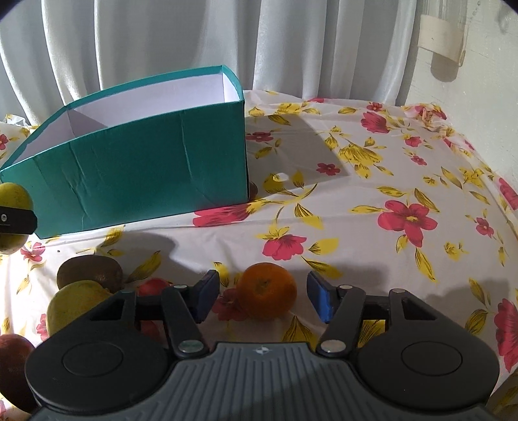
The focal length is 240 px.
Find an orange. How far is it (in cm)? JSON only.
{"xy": [268, 291], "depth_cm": 14.6}
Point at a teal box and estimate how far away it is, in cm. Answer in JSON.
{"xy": [129, 175], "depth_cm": 19.2}
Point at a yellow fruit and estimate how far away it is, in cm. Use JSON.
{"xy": [74, 304], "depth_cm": 10.7}
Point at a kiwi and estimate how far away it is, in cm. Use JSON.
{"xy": [89, 270], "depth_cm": 15.1}
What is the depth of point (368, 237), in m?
0.221
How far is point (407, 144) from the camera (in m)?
0.368
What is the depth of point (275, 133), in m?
0.367
